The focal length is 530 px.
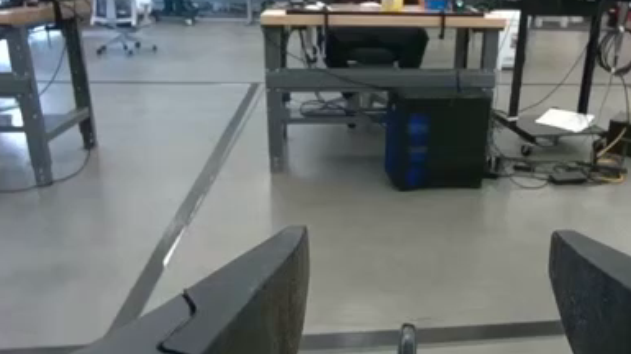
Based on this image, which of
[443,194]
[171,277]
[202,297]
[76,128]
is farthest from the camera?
[76,128]

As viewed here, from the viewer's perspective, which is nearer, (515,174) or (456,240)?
(456,240)

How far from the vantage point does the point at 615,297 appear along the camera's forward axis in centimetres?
7.7

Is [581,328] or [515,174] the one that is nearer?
[581,328]

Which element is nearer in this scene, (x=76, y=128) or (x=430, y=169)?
(x=430, y=169)

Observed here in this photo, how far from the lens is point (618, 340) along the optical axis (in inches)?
3.03

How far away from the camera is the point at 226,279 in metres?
0.083

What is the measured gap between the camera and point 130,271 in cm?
176.6

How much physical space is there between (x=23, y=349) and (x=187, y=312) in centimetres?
160.7

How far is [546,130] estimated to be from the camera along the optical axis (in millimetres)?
2607

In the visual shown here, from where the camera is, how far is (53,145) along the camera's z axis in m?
2.871

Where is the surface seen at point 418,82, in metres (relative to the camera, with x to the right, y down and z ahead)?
(0.441, -0.401, 2.211)

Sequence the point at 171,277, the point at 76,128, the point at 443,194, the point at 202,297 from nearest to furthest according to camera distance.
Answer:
the point at 202,297 < the point at 171,277 < the point at 443,194 < the point at 76,128

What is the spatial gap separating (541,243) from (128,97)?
112.27 inches

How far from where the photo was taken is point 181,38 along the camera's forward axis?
5.281 m

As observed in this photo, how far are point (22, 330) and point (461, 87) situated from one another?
1.742m

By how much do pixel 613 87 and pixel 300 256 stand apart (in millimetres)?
4070

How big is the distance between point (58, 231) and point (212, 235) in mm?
552

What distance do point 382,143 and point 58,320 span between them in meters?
1.696

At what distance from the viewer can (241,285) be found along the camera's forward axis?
80 mm

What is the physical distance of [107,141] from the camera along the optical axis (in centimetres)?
289.5

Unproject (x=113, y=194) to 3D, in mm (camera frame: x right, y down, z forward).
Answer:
(-814, 68, 2293)

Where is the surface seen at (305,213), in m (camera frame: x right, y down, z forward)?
(-0.031, 0.141, 2.078)
